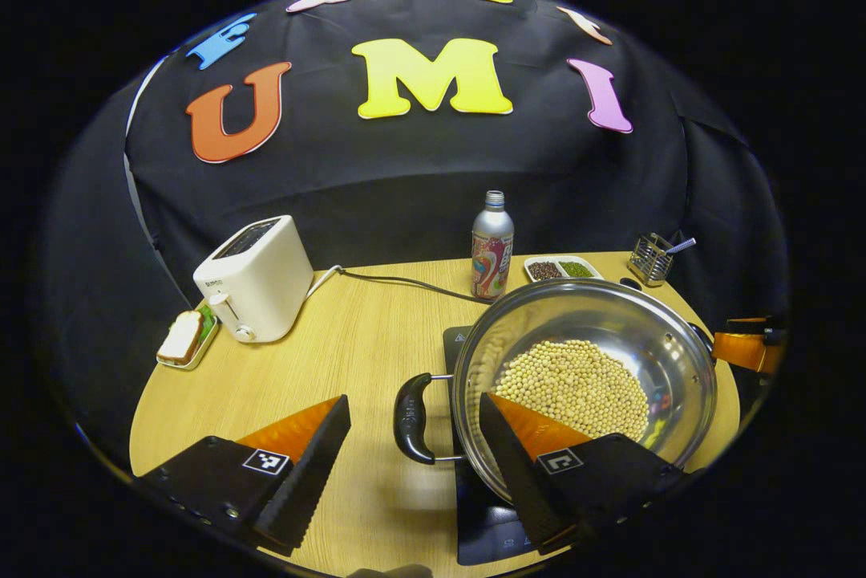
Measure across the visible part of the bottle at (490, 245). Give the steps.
True span ~ 6.0 cm
Opposite edges: (471, 245), (512, 245)
Span in the image = 512 - 471 = 41 px
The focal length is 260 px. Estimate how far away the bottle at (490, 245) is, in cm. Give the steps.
Distance from the camera = focal length * true span / span in the image = 260 * 6.0 / 41 = 38.0 cm
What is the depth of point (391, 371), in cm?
32.0
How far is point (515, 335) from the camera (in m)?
0.237
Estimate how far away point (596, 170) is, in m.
0.479
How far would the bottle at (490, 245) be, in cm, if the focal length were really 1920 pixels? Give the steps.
Distance from the camera = focal length * true span / span in the image = 1920 * 6.0 / 41 = 281.0 cm
